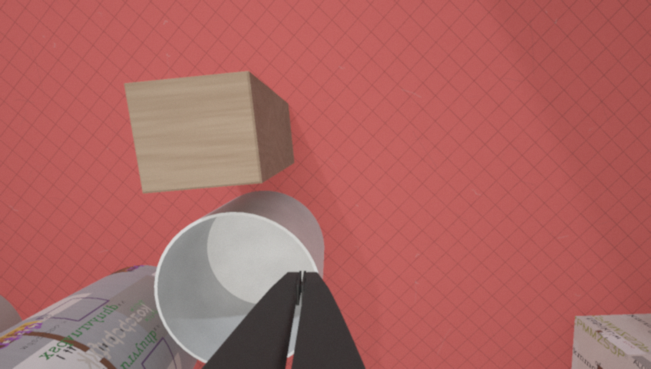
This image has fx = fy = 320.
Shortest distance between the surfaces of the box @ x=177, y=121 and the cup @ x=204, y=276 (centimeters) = 1.8 cm
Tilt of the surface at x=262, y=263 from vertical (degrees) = 90°
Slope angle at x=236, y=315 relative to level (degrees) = 90°
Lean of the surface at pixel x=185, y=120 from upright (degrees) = 90°
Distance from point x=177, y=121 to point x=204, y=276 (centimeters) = 14.5 cm
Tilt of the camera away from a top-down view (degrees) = 8°
